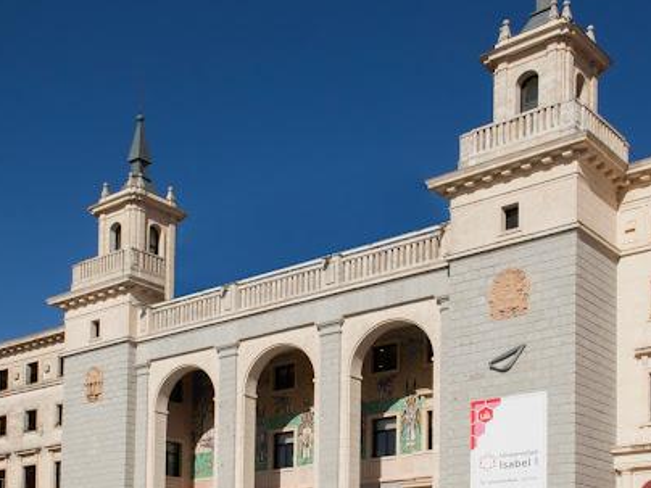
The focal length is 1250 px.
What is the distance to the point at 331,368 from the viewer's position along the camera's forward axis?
40.5m

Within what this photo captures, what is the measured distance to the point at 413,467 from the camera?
133ft

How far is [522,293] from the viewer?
34.5 m

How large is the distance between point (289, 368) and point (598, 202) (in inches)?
613

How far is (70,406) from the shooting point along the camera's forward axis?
164 ft

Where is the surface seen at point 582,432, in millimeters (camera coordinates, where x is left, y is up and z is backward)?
(-6759, -4958, -32719)

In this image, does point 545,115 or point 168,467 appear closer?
point 545,115

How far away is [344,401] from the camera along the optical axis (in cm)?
3985

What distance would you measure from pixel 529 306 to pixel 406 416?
28.4 feet

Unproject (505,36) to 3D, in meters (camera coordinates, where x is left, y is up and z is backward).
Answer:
(-5.35, 6.18, -37.28)

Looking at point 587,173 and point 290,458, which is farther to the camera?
point 290,458

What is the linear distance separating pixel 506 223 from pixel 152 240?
19.4 meters

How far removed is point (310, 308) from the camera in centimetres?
4178

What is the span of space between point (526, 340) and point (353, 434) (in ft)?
26.4

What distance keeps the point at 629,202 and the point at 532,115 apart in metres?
3.77

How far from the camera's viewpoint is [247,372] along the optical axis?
43.6 m

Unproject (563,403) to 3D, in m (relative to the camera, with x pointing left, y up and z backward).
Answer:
(-6.25, -4.20, -32.75)

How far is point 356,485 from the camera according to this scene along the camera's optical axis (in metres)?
39.5

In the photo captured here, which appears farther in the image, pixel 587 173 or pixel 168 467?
pixel 168 467

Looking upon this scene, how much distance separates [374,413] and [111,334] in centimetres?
1199

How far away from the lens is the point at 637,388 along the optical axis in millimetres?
34129
